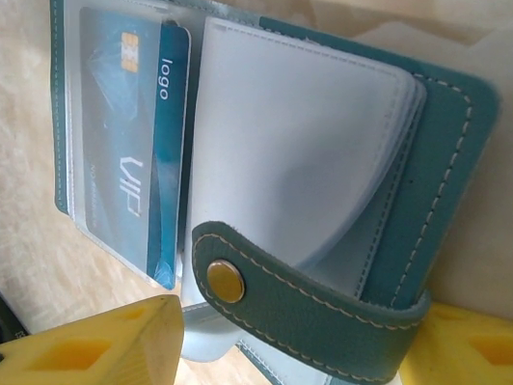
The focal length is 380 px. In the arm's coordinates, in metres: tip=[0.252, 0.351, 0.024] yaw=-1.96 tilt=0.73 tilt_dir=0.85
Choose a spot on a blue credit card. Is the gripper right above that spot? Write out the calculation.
Blue credit card: at (135, 58)
Going straight down, the gripper lands at: (291, 312)
Gap right in the picture ≈ -0.059 m
Gap up in the picture ≈ 0.062 m
Picture right, in the arm's axes = (cos(yaw), sin(yaw)) = (cos(-1.96), sin(-1.96)) = (-0.379, -0.925)
Picture up, in the arm's axes = (-sin(yaw), cos(yaw)) = (0.925, -0.379)
Move = gap right · picture right + gap up · picture up = -0.059 · (-0.379, -0.925) + 0.062 · (0.925, -0.379) = (0.080, 0.031) m
Target = tip + move = (0.252, 0.351) + (0.080, 0.031) = (0.332, 0.382) m
Distance to move = √(0.080² + 0.031²) = 0.086 m
Lined up (within 0.02 m)? 0.086 ≥ 0.02, so no
